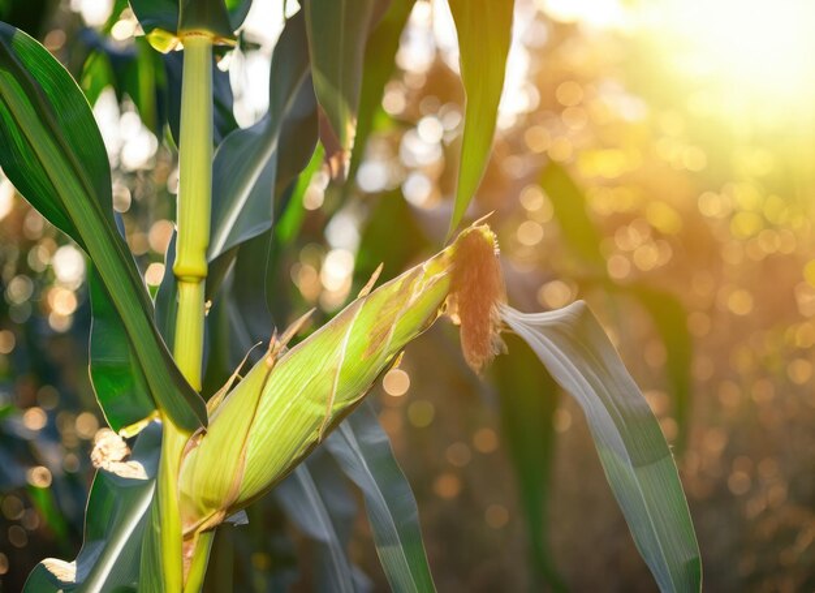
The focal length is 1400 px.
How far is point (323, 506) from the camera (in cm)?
118.1
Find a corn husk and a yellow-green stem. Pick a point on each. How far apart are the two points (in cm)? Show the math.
Corn husk: at (328, 379), depth ≈ 85.9 cm
Yellow-green stem: at (194, 202), depth ≈ 89.4 cm
Difference in the image plane ≈ 14.2 cm
Depth difference = 89.4 - 85.9 = 3.5 cm
Straight-line distance = √(difference in the image plane² + depth difference²) = √(14.2² + 3.5²) = 14.6 cm
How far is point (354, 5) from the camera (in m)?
0.909
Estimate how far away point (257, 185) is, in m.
1.010
